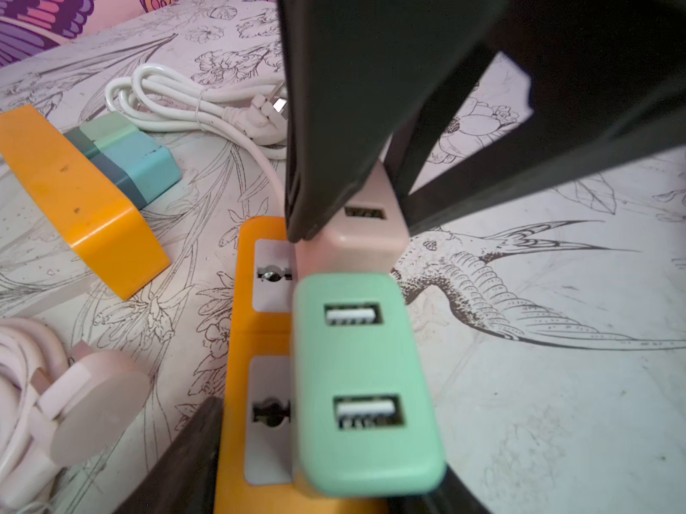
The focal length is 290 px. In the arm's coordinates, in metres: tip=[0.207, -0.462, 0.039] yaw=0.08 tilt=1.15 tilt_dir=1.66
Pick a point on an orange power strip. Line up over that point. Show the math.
Orange power strip: at (234, 356)
Spot straight below the gripper: (307, 431)
Gap right in the image ≈ -0.021 m
Gap up in the image ≈ 0.012 m
Image right, in the arm's axes = (cos(yaw), sin(yaw)) = (cos(0.08), sin(0.08)) = (0.997, 0.080)
Image up, in the arm's axes = (-sin(yaw), cos(yaw)) = (-0.080, 0.997)
Move = gap right × image right + gap up × image up = -0.021 × (0.997, 0.080) + 0.012 × (-0.080, 0.997) = (-0.022, 0.010) m
Goal = tip + move = (0.207, -0.462) + (-0.022, 0.010) = (0.185, -0.452) m
Distance to move = √((-0.022)² + 0.010²) = 0.024 m
Lined up before moving (within 0.02 m)? 0.024 ≥ 0.02, so no
